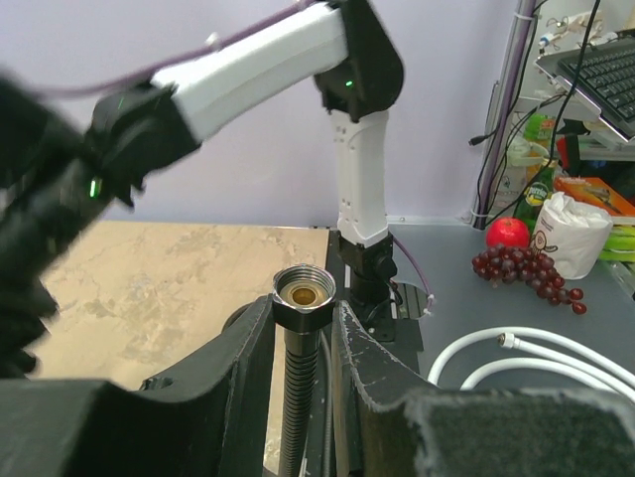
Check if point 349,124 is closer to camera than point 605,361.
yep
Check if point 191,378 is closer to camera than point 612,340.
yep
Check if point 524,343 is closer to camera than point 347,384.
nope
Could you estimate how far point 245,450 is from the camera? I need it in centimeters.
about 8.6 cm
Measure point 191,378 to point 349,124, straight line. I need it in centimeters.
about 42.5 cm
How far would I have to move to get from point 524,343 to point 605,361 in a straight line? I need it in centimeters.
about 10.8 cm
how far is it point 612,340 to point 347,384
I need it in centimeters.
about 69.2 cm
